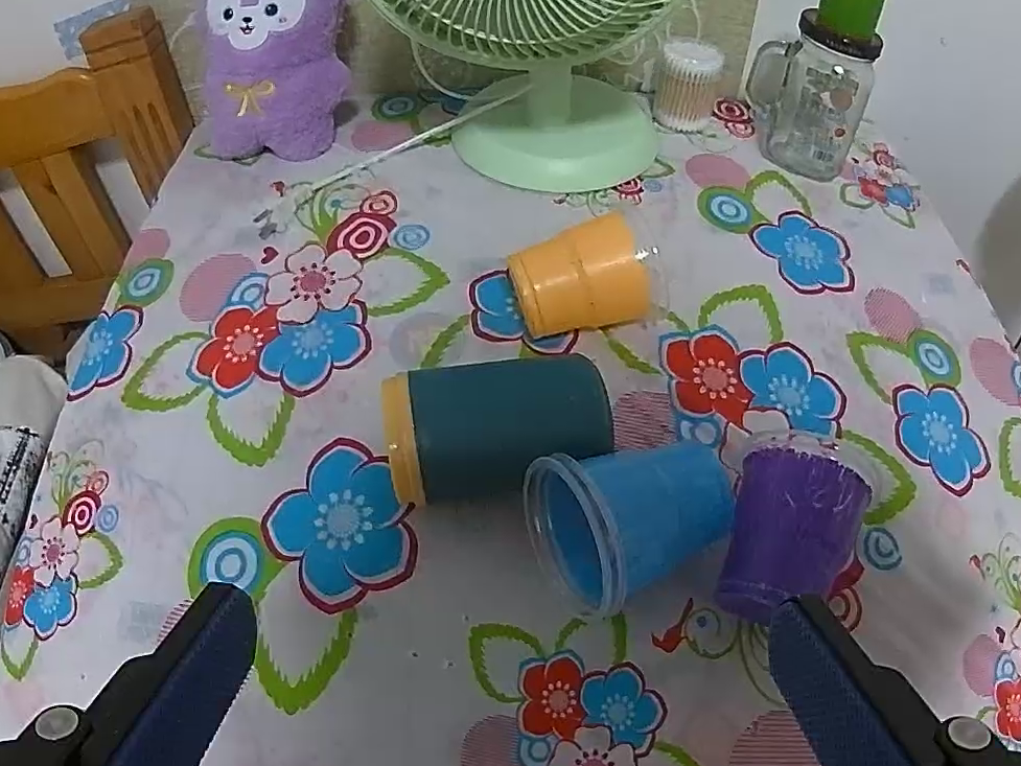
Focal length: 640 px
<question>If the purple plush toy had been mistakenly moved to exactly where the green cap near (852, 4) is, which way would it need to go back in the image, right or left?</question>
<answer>left</answer>
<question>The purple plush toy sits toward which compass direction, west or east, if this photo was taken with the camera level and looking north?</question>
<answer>west</answer>
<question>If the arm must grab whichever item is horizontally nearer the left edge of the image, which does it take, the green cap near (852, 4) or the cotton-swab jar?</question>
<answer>the cotton-swab jar</answer>
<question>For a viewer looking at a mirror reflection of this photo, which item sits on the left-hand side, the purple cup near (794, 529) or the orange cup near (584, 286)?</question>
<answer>the purple cup</answer>
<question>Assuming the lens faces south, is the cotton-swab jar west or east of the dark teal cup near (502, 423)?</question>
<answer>west</answer>
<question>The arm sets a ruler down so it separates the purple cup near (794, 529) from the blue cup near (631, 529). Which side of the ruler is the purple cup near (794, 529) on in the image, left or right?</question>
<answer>right</answer>
